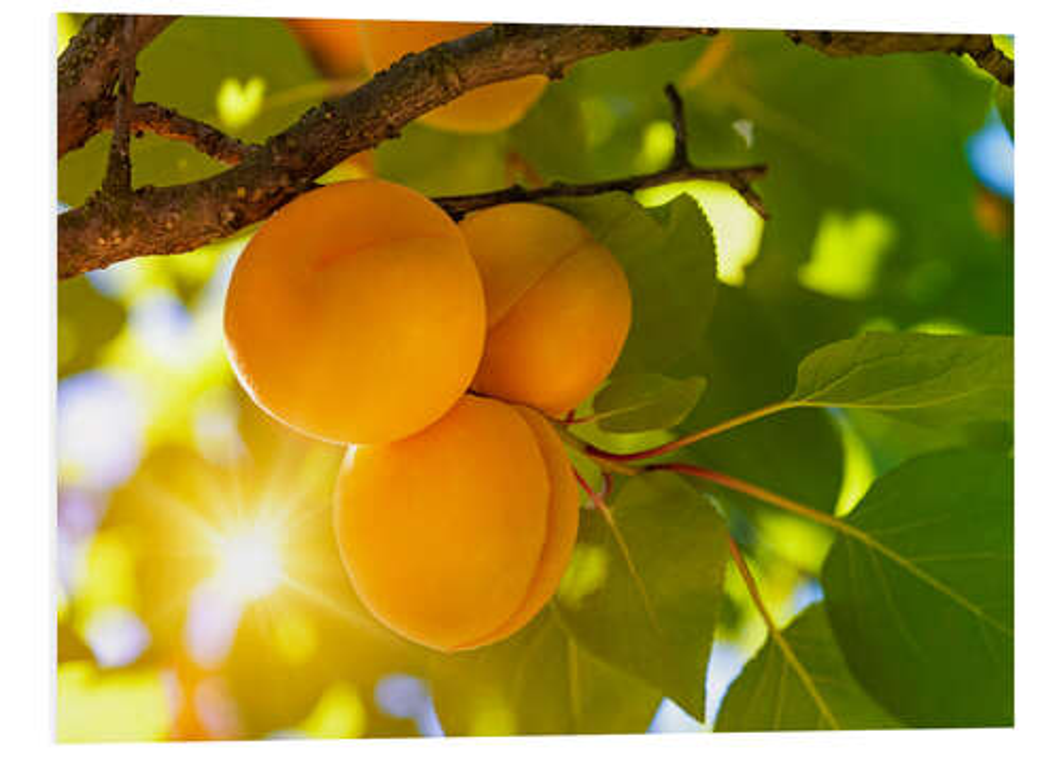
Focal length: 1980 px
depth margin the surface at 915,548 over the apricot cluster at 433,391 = 7.9 cm
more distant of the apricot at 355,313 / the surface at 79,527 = the surface at 79,527
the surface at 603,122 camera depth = 45.2 cm
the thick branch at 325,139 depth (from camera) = 37.1 cm
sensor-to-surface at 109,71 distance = 38.9 cm
